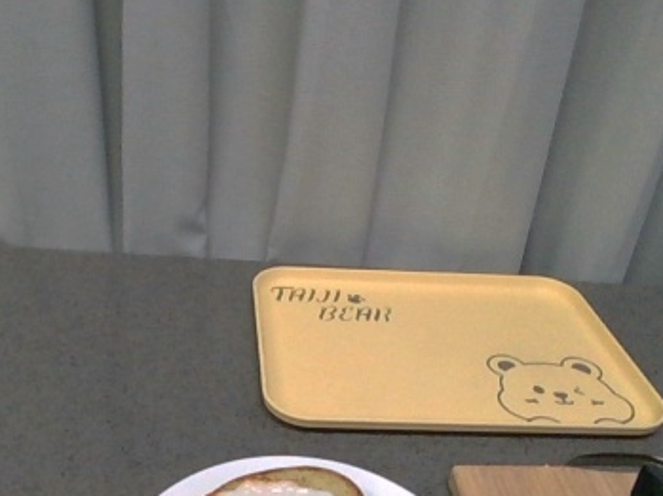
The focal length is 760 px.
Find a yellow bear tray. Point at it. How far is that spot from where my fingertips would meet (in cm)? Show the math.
Where the fingertips would meet: pixel (312, 487), depth ≈ 10.2 cm
Yellow bear tray: pixel (369, 348), depth ≈ 63.8 cm
Ahead = object depth - fingertip depth = 63.8 - 10.2 = 53.6 cm
Right of the fingertips ≈ 10.3 cm
Down from the fingertips ≈ -1.9 cm
Straight-line distance = √(ahead² + right² + down²) = √(53.6² + 10.3² + (-1.9)²) = 54.6 cm
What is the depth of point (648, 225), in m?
0.75
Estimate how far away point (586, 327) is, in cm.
68.9
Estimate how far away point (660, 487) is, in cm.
9.3
